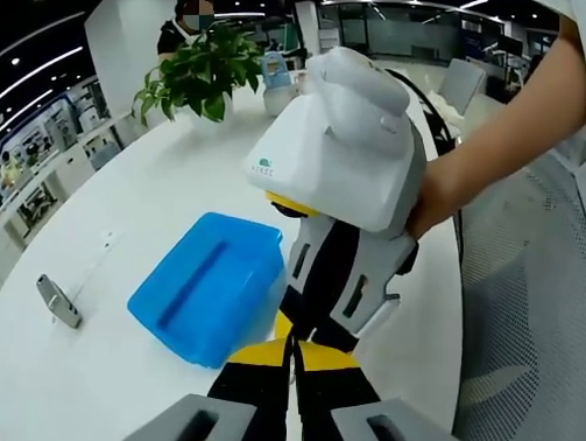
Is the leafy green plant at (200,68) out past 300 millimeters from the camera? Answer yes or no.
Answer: Yes.
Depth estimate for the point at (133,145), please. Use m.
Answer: 0.856 meters.
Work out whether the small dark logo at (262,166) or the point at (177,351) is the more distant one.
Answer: The point at (177,351).
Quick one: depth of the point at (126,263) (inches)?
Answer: 13.5 inches.
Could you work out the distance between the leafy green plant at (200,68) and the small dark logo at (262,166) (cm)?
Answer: 53.5 centimeters.
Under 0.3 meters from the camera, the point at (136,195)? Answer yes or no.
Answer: No.
